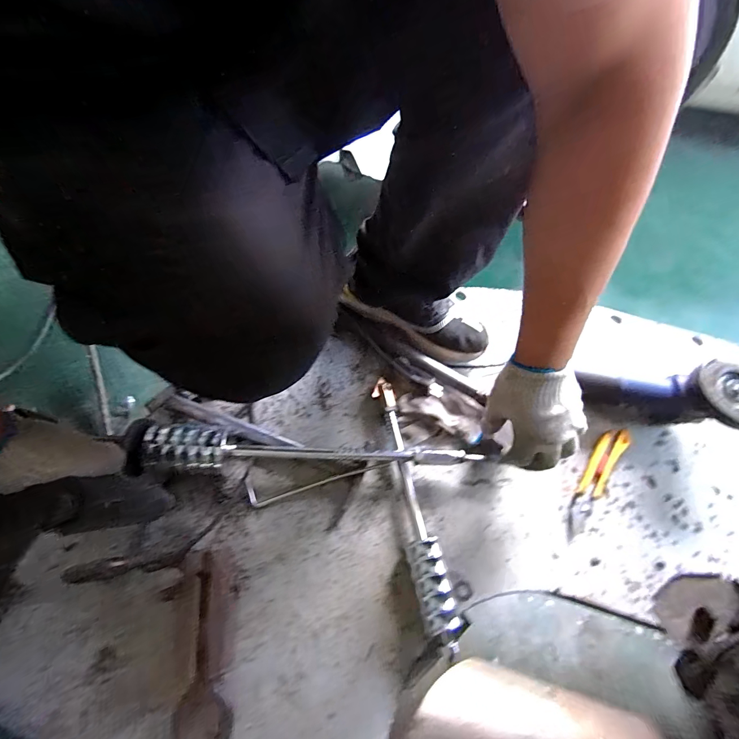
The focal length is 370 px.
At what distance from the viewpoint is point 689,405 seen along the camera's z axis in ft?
1.80

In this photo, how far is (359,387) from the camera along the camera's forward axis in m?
0.60

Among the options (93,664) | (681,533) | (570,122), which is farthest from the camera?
(681,533)

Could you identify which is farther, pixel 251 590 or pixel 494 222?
pixel 251 590

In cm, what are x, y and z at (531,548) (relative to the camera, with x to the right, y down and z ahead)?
(22.3, 24.6, 50.6)

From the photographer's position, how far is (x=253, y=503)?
507 mm

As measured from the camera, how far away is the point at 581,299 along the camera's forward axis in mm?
333

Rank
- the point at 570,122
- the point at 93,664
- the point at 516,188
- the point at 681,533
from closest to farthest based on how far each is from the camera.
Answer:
1. the point at 570,122
2. the point at 516,188
3. the point at 93,664
4. the point at 681,533

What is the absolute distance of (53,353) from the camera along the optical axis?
98.1 cm

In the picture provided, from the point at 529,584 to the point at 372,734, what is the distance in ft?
0.82

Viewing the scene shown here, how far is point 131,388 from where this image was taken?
1104mm

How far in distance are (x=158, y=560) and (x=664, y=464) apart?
729 millimetres

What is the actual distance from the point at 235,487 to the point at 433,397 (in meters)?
0.32

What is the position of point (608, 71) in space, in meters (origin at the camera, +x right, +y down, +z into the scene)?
(0.145, -0.181, 0.223)

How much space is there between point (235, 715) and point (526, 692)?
379 millimetres

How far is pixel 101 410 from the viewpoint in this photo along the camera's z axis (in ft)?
3.42

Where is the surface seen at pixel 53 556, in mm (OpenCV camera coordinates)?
(-398, 235, 464)

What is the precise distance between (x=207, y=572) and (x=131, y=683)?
0.14m

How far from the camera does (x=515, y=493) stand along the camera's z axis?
53.6 centimetres

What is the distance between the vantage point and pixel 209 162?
0.25 meters

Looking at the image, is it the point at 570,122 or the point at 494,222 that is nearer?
the point at 570,122

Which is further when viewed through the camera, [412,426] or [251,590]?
[412,426]

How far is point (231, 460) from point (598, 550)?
525 millimetres
